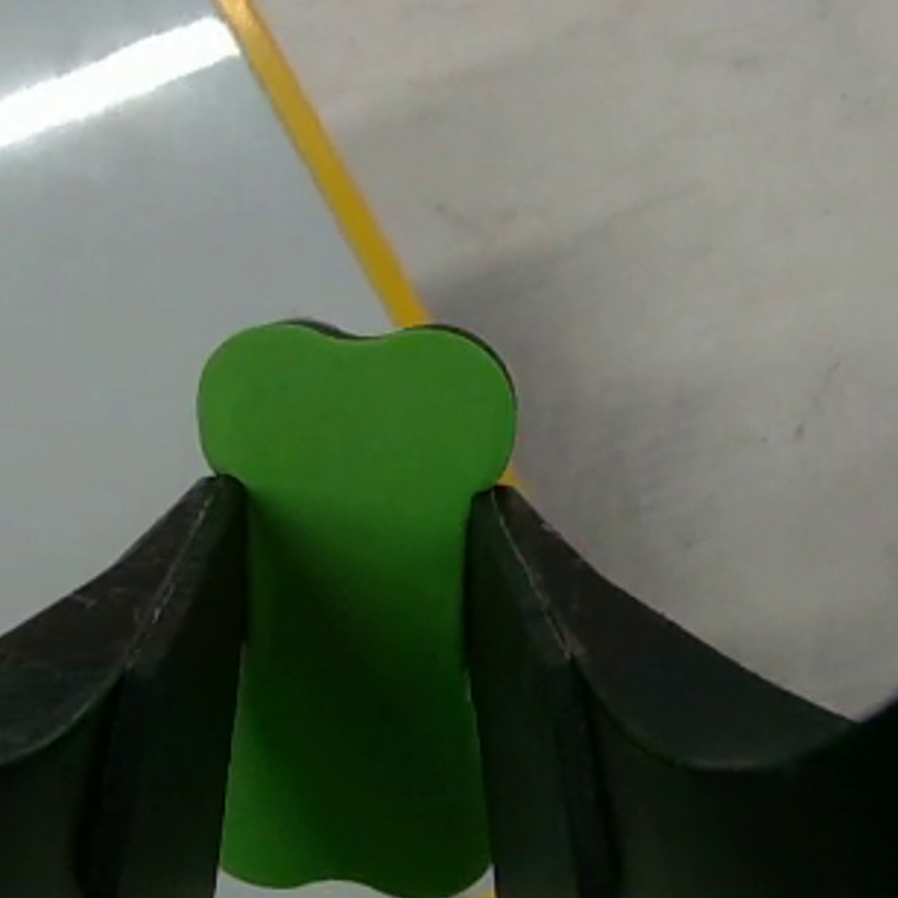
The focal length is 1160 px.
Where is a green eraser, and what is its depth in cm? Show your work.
Pixel: (352, 615)
Endpoints: (337, 879), (359, 338)
Size in the image = √((359 − 337)² + (879 − 338)²) = 541 px
Actual size ≈ 6.8 cm
Depth = focal length × actual size ÷ size in the image = 1160 × 6.8 ÷ 541 = 14.6 cm
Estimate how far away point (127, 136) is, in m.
0.210
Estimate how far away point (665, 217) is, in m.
0.300
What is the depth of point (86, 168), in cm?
21.1
